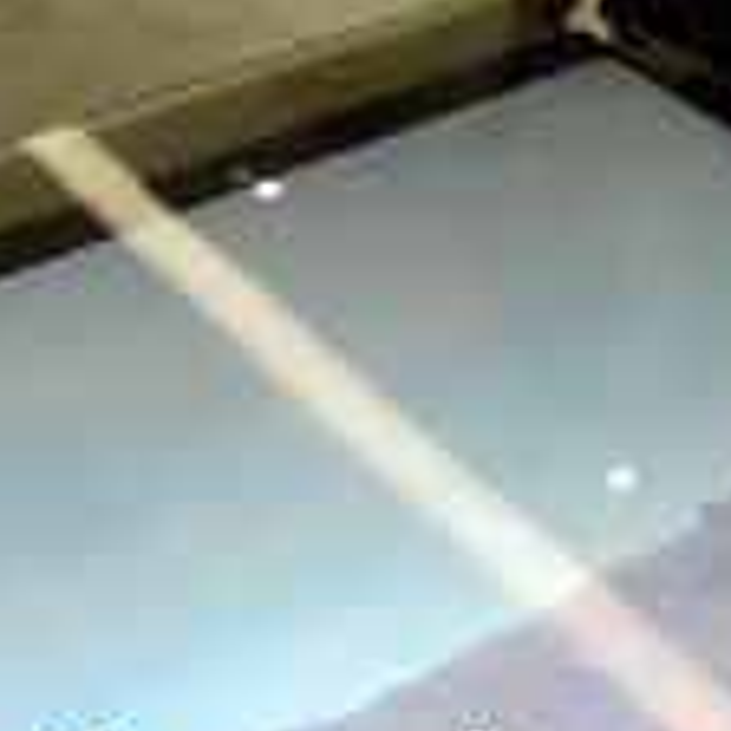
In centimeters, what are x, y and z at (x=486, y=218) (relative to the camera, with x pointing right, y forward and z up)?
(7.3, 98.6, 8.9)

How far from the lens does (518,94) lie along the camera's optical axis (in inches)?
43.68

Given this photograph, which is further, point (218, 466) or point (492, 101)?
point (492, 101)

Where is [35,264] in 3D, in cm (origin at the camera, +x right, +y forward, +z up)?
(-19.1, 91.0, 5.9)

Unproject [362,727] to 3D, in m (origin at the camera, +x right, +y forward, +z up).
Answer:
(-0.001, 0.666, -0.156)

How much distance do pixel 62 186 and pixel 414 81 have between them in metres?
0.273

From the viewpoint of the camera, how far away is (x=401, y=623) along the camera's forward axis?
0.716m

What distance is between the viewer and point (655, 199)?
101.9 cm

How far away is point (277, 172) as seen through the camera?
1.005m

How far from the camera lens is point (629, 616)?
2.402 feet

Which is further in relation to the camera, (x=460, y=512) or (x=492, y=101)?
(x=492, y=101)

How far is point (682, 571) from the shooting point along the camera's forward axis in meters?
0.760

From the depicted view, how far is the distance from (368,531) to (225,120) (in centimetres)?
38.7

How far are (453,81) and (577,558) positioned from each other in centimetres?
46.1

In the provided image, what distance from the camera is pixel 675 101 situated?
112.0 centimetres

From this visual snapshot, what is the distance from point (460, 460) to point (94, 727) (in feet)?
0.820

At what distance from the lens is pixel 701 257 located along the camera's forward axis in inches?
38.27

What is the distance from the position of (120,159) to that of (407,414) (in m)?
0.291

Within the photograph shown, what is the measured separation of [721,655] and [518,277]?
0.297m

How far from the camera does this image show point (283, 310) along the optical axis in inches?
35.25
